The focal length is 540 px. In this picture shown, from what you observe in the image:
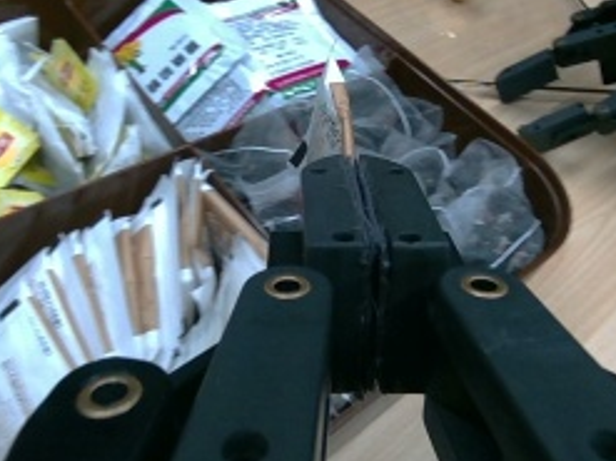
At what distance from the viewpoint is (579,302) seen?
0.28 m

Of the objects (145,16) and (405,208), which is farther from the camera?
(145,16)

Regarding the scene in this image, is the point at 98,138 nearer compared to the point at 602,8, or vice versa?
the point at 98,138

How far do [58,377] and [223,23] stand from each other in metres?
0.19

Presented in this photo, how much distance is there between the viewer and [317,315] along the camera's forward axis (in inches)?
2.87

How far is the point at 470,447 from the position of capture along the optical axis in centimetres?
7.6

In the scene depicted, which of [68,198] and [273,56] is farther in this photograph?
[273,56]

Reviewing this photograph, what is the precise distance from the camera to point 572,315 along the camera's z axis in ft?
0.89

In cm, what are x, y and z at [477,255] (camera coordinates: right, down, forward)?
(6.9, 1.0, 22.0)

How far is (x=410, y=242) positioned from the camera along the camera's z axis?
0.09 metres

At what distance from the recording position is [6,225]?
0.20 metres

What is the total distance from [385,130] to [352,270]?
0.17m

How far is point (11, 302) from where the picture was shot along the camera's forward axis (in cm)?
19.2

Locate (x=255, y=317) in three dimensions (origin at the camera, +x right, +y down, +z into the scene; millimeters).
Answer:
(-7, 12, 73)

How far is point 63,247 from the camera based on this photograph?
0.661 ft

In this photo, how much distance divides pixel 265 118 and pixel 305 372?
18.7 centimetres

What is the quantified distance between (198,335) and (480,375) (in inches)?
5.06

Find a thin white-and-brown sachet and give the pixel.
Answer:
(340,105)
